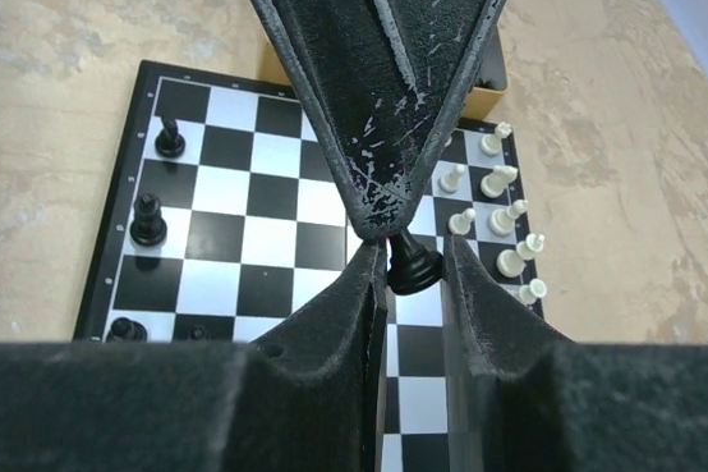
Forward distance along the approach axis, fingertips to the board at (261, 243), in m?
approx. 0.103 m
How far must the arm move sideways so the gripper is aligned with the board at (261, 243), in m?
left 0.095 m
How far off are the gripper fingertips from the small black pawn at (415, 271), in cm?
approx. 1.7 cm
